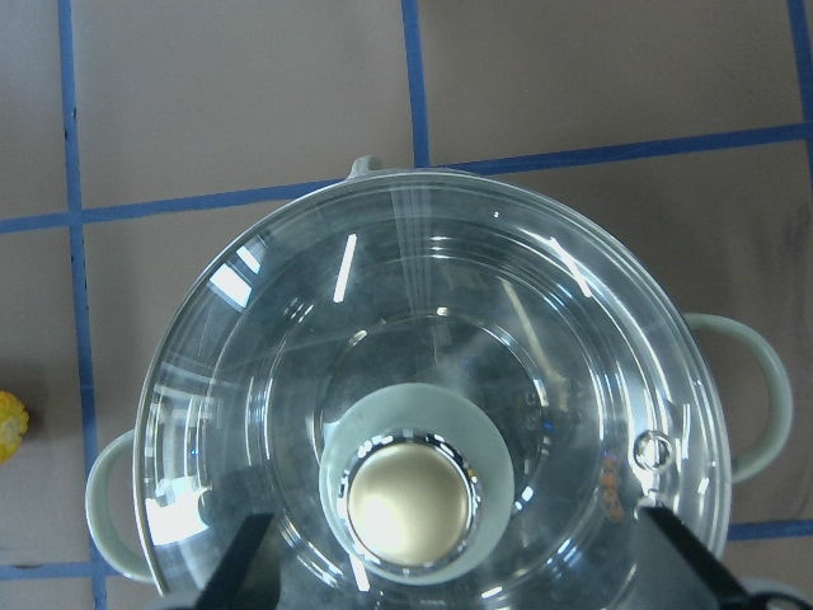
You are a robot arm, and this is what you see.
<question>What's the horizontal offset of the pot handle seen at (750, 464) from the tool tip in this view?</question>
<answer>Right by 128 mm</answer>
